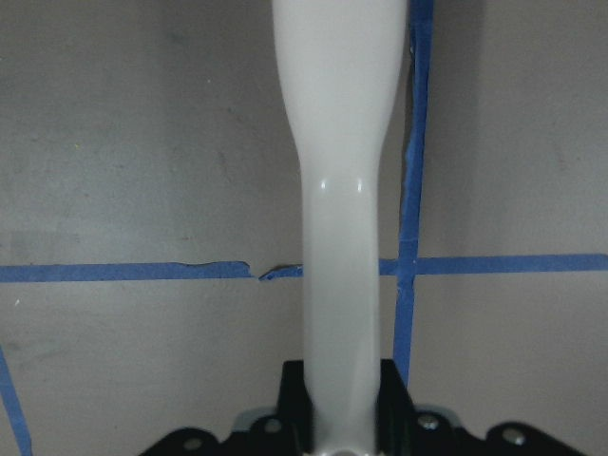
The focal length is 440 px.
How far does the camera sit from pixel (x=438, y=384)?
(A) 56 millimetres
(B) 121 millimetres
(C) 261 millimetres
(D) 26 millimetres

(C) 261 millimetres

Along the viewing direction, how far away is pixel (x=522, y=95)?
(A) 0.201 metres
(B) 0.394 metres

(A) 0.201 metres

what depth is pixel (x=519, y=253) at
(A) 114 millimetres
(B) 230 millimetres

(B) 230 millimetres

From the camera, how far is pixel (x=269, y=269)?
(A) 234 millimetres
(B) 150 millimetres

(A) 234 millimetres

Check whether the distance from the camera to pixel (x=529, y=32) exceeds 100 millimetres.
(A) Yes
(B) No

(A) Yes

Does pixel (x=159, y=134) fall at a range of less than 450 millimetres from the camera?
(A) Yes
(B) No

(A) Yes

